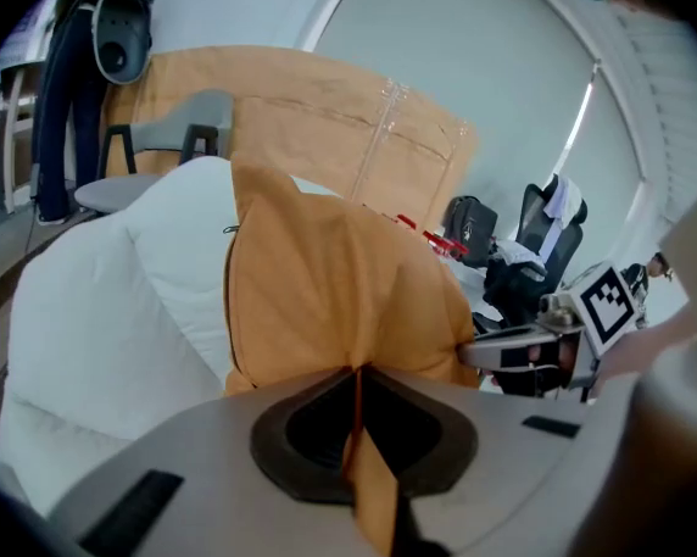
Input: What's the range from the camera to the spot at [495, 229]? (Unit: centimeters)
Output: 106.2
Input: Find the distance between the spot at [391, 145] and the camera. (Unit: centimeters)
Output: 60.8
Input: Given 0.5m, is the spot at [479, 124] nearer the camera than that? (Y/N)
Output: N
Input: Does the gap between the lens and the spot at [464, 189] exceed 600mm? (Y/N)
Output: Y
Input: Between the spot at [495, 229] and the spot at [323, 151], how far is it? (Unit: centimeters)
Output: 123.3
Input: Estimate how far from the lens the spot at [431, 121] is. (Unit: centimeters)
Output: 54.5
